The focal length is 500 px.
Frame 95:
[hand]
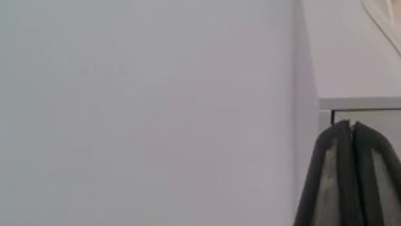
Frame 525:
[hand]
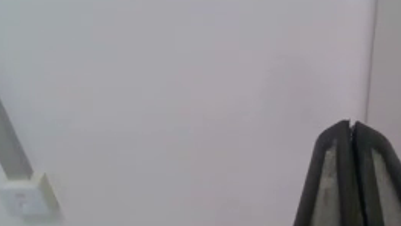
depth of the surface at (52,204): 97.3 centimeters
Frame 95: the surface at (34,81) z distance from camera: 73.7 centimeters
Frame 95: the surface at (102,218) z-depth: 86.6 centimeters
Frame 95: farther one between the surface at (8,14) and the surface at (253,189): the surface at (253,189)
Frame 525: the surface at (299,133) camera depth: 86.6 centimeters
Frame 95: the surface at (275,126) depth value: 73.7 centimeters
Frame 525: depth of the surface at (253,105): 84.4 centimeters
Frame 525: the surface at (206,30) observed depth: 78.6 centimeters
